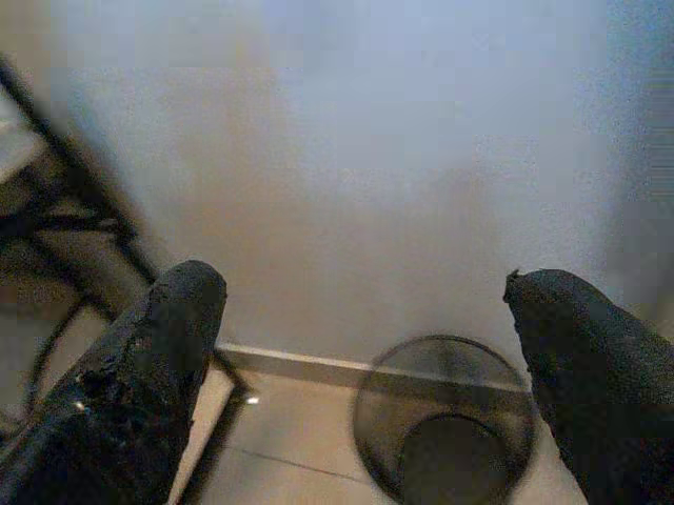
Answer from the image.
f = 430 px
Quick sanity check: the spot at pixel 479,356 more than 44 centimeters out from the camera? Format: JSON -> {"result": true}
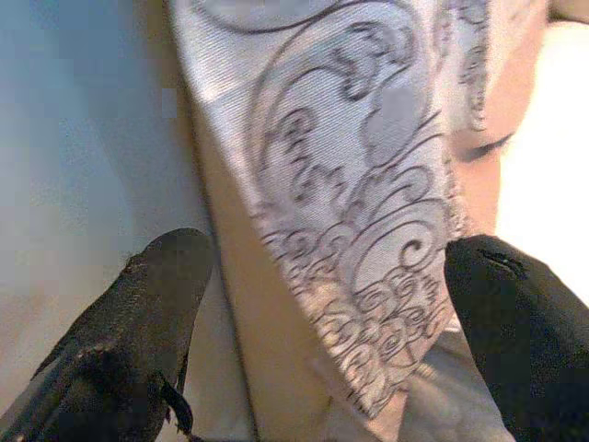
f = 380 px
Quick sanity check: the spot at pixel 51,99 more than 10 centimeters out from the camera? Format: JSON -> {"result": true}
